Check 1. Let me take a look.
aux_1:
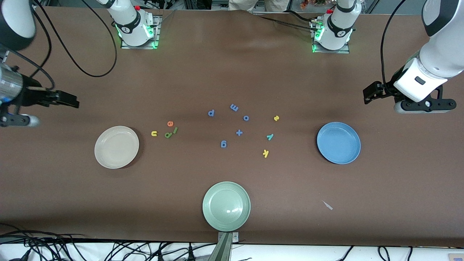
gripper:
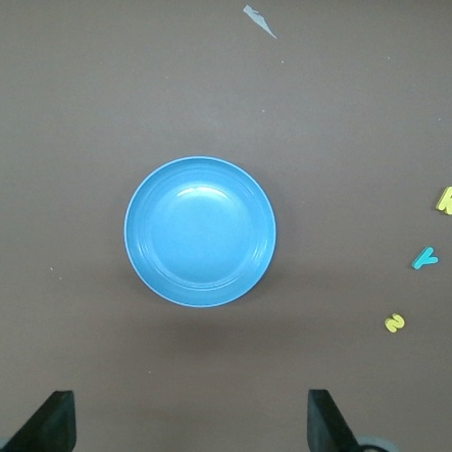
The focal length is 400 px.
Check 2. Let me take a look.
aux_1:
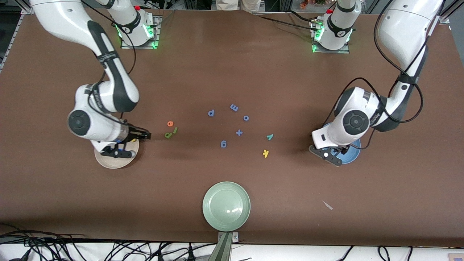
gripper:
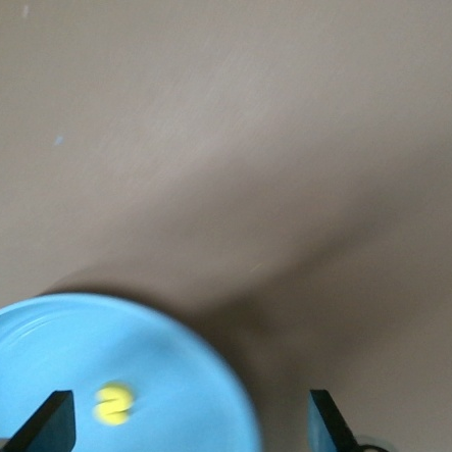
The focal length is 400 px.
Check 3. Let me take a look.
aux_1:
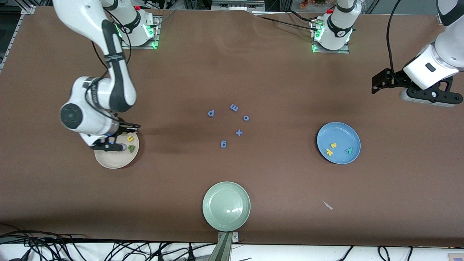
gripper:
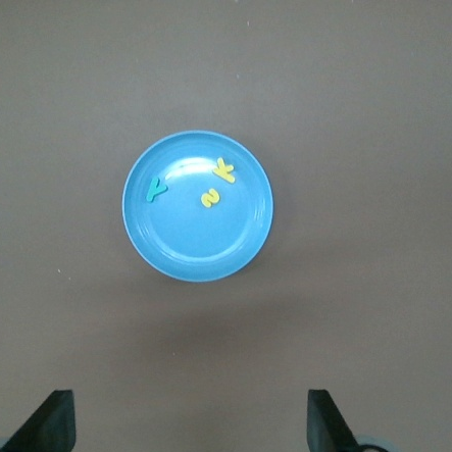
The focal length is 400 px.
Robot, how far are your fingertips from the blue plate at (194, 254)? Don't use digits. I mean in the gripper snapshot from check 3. Three hundred eighty-seven millimetres.
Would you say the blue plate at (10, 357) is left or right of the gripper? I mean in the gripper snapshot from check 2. Left.
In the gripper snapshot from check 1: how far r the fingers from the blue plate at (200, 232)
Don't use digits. Three hundred eighty millimetres.
